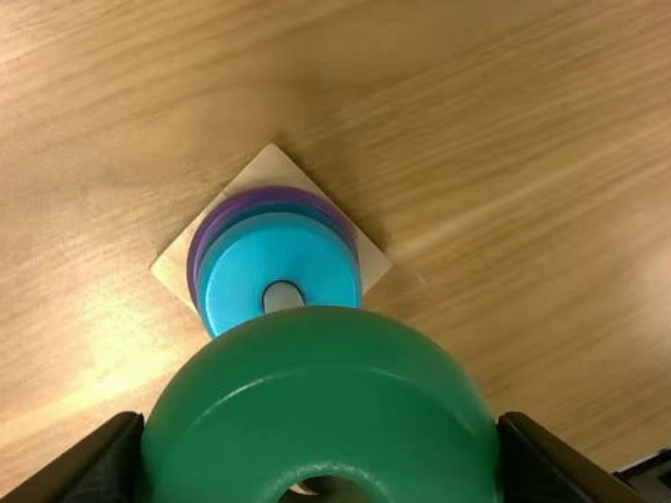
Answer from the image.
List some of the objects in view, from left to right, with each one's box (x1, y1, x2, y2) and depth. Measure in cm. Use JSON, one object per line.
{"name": "purple ring", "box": [186, 185, 357, 304], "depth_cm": 22.7}
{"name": "blue ring", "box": [198, 213, 361, 338], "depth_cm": 20.1}
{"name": "blue ring", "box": [214, 200, 347, 244], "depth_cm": 22.5}

